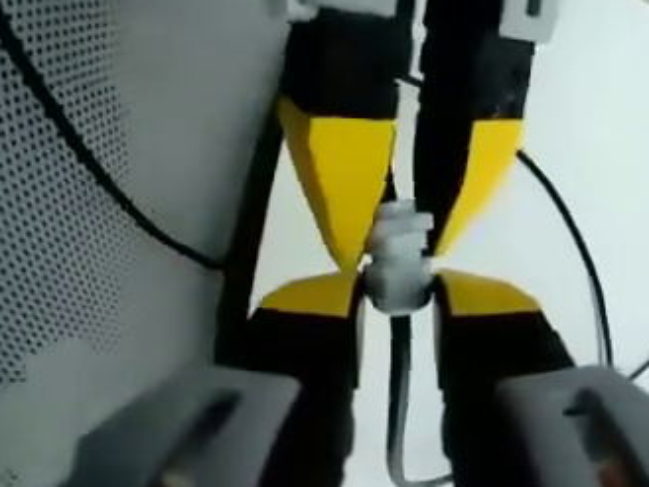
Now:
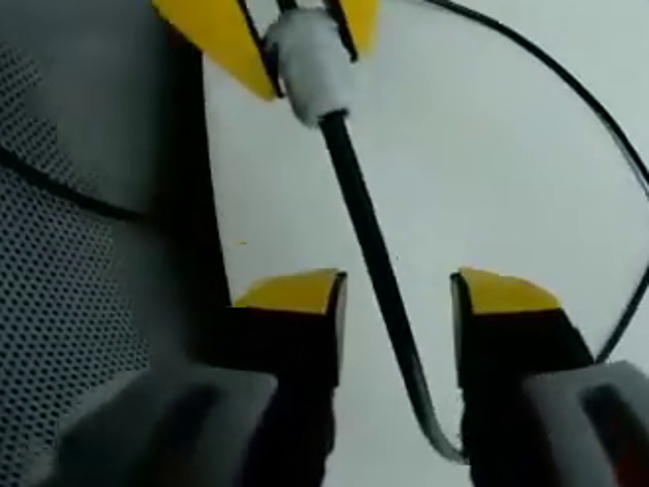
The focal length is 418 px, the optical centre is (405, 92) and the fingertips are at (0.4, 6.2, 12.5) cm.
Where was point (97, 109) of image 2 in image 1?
[179, 144]
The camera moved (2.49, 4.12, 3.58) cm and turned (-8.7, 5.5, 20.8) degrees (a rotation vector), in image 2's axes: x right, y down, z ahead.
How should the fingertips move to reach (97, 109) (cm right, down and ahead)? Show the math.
Match in image 1: (179, 144)
Lens distortion: too large to triangulate
Depth by eye ≈ 18.3 cm
Right of the camera ≈ -16.8 cm
Down from the camera ≈ 0.9 cm
Offset = (right, down, depth) - fingertips = (-16.8, 0.9, 18.3) - (0.4, 6.2, 12.5) = (-17.2, -5.3, 5.8) cm
Would closing now pinch that exact spot? no
